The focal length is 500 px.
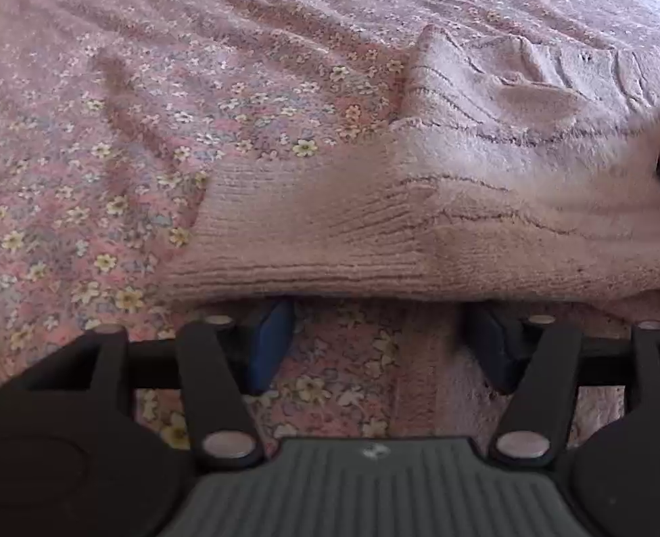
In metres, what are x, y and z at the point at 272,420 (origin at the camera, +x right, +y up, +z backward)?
(-0.017, -0.044, -0.142)

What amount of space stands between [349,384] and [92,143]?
0.587ft

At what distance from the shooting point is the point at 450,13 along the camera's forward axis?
1.226ft

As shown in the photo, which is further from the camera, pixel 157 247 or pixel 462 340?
pixel 157 247

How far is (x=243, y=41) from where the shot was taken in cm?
31.6

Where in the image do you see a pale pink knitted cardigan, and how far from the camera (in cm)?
(537,139), 18.7 cm

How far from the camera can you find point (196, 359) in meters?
0.090

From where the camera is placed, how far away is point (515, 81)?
0.268 metres

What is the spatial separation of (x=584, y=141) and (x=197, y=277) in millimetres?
155

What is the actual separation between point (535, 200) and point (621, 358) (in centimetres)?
8.2

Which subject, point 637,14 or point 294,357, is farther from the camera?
point 637,14

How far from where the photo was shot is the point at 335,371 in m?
0.153

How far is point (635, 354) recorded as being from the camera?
0.269 ft

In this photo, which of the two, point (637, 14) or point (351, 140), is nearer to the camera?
point (351, 140)

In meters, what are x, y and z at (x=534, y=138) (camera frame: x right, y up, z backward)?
(0.084, 0.051, -0.189)

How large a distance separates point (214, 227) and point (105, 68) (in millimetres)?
200

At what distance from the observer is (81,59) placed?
298 millimetres

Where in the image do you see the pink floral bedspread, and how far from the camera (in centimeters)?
(64,167), 21.6 centimeters

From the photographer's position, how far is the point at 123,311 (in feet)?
0.532
